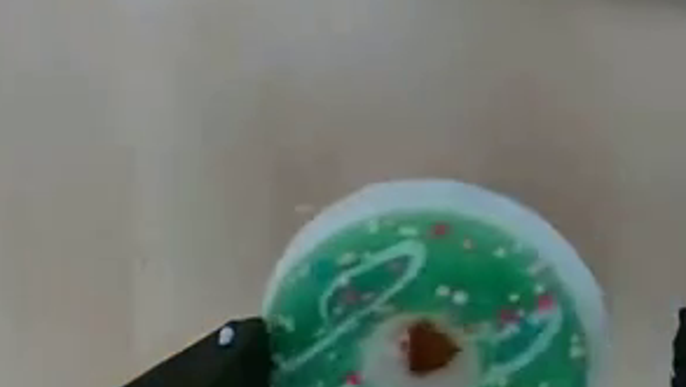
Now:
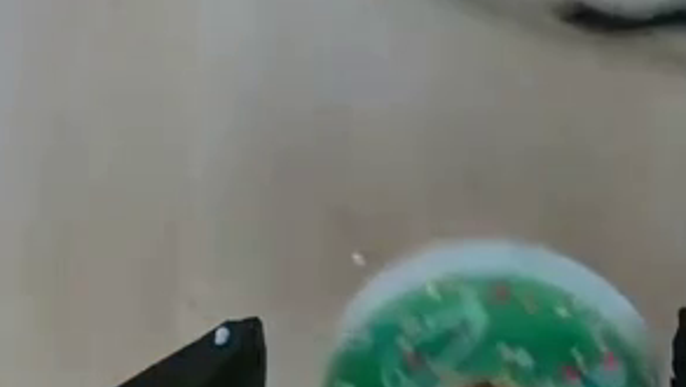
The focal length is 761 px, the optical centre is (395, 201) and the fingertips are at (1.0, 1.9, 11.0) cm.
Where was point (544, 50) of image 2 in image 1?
out of view
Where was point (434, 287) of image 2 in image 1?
[372, 223]
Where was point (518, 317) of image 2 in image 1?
[456, 257]
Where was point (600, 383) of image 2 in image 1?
[537, 324]
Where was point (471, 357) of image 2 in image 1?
[410, 295]
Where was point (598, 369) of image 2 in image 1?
[535, 310]
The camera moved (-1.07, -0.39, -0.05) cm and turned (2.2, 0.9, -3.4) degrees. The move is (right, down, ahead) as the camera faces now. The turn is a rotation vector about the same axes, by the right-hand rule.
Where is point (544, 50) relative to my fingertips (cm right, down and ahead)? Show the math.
Same point in image 1: out of view, so can't triangulate
Estimated depth ≈ 10.7 cm
Right of the camera = (x - centre x) · depth / focal length = (544 - 395) · 10.7 / 761 = 2.1 cm
Down from the camera = (y - centre y) · depth / focal length = (50 - 201) · 10.7 / 761 = -2.1 cm
From the fingertips = (right, down, depth) - fingertips = (2.1, -2.1, 10.7) - (1.0, 1.9, 11.0) = (1.1, -4.0, -0.3) cm
Between the fingers? no
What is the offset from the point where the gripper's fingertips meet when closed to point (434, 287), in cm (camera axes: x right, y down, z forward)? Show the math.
Same point in image 1: (372, 223)
Lens distortion: small
Without the rotation = (372, 223) rotated by (-2.2, -0.9, 3.4) degrees = (358, 251)
Shift in x = 358 - 434 = -76 px
Pixels from centre = 358 - 395 = -37 px
Depth = (focal length · move right - pixels from centre · move ahead) / shift = (761 · (-1.07) - (-37) · (-0.05)) / (-76) = (-814.27 - 1.85) / (-76) = -816.12 / (-76) = 10.7 cm
Right of the camera = (x - centre x) · depth / focal length = (434 - 395) · 10.7 / 761 = 0.5 cm
Down from the camera = (y - centre y) · depth / focal length = (287 - 201) · 10.7 / 761 = 1.2 cm
From the fingertips = (right, down, depth) - fingertips = (0.5, 1.2, 10.7) - (1.0, 1.9, 11.0) = (-0.5, -0.7, -0.3) cm
Between the fingers? yes
